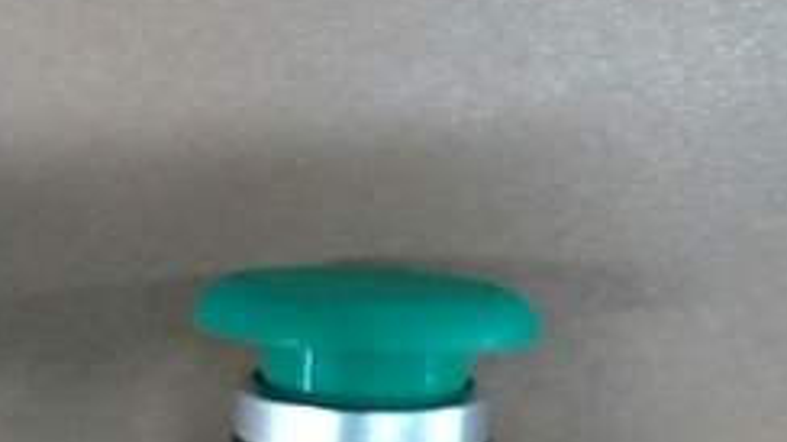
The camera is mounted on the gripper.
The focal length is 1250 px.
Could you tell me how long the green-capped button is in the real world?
34 millimeters
